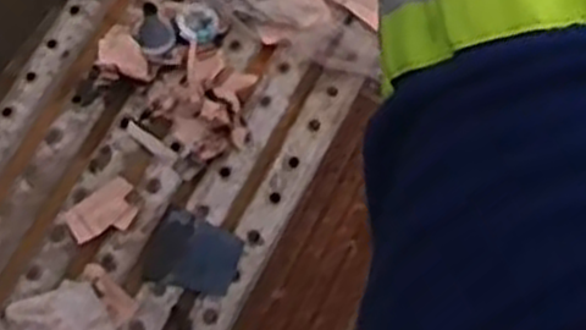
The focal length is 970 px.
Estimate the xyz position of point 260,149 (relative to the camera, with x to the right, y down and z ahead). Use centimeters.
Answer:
(-3.9, -1.8, 117.3)

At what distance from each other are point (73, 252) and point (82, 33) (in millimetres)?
292

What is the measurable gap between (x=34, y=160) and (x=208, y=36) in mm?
260

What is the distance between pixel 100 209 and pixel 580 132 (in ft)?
3.239

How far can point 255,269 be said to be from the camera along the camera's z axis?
1.122 meters

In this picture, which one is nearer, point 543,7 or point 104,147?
point 543,7

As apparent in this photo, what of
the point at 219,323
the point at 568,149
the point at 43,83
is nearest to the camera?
the point at 568,149

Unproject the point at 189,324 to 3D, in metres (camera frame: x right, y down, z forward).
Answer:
(-0.116, 0.179, 1.099)

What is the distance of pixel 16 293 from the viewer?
3.602 feet

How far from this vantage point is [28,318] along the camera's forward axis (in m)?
1.063

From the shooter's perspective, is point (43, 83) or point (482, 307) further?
point (43, 83)

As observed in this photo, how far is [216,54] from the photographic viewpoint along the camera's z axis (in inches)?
46.69

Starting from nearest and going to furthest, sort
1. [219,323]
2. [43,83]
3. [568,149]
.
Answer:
1. [568,149]
2. [219,323]
3. [43,83]

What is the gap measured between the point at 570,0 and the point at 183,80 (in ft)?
3.193

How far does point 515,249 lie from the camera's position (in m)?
0.208

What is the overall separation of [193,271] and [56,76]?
0.313m

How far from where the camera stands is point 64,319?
43.00 inches

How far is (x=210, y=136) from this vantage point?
116.6 cm

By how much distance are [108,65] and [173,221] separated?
208 mm

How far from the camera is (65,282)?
111.5 cm

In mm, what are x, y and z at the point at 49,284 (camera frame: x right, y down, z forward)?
(-279, 136, 1107)

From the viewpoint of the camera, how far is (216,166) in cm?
116.0

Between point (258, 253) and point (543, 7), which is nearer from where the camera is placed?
point (543, 7)
